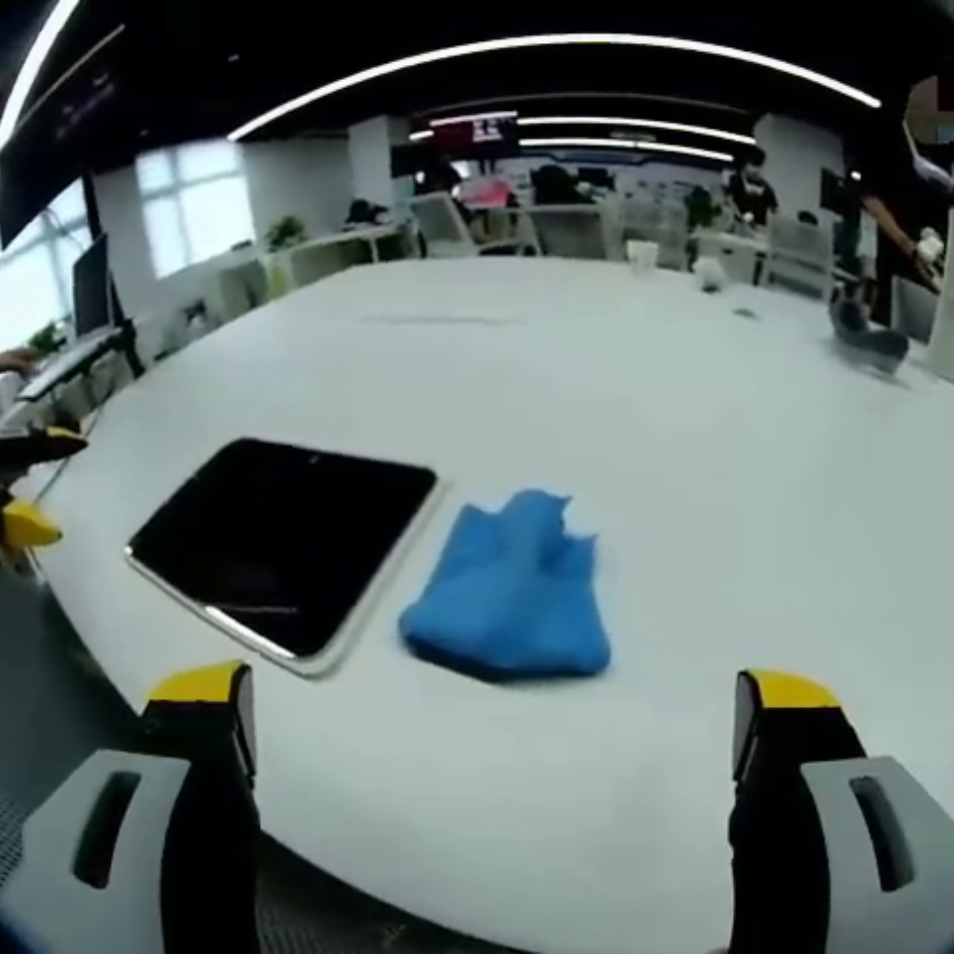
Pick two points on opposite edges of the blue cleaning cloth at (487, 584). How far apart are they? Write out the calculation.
Actual span ≈ 8.4 cm
Opposite edges: (426, 588), (590, 580)
Span in pixels = √((590 − 426)² + (588 − 580)²) = 164 px
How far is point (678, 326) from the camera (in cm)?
53.0
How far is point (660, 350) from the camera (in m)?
0.46
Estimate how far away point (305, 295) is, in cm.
93.2
